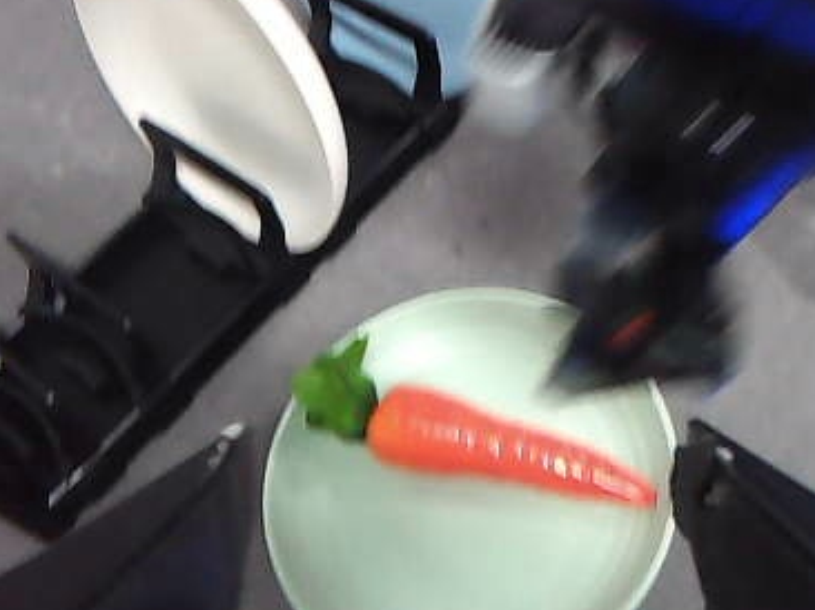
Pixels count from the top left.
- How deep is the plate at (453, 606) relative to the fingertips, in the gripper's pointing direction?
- I'd say 27.3 centimeters.
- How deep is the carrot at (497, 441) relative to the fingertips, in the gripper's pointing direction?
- I'd say 31.3 centimeters.
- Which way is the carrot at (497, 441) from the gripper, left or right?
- That's right.
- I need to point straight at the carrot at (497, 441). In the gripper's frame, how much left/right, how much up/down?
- Go 1.4 centimeters right and 18.6 centimeters down.
